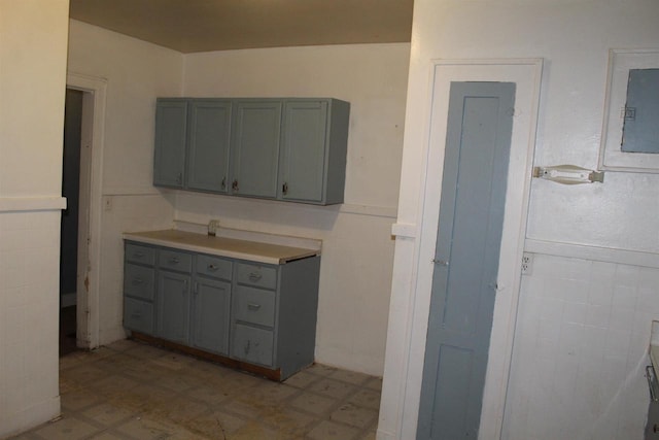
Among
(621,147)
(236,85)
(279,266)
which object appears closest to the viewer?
(621,147)

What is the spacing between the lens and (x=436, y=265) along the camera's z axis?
107 inches

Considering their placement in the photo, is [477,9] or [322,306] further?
[322,306]

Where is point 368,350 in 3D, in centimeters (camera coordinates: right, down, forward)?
(30, 103, 403)

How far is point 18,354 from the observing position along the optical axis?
2.78 m

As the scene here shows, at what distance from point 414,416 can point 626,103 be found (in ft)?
6.29

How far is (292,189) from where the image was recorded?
389 centimetres

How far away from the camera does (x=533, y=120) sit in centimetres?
250

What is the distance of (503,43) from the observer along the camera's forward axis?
256cm

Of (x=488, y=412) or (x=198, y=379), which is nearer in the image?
(x=488, y=412)

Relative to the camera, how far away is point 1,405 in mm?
2725

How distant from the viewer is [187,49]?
4.57 m

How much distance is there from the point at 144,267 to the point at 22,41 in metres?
2.09

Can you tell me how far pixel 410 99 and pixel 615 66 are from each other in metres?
0.97

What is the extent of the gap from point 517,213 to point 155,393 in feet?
8.50

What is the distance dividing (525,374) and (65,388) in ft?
9.52

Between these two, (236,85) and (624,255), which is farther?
(236,85)

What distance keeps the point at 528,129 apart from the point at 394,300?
113 cm

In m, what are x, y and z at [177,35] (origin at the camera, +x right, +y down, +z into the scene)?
(-1.21, -1.47, 4.07)

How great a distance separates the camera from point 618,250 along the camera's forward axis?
2412 millimetres

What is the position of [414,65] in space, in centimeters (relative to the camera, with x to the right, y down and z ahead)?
(45, -82, 273)

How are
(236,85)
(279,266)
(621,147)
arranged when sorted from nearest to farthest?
(621,147) → (279,266) → (236,85)

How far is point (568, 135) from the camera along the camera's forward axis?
2.47m
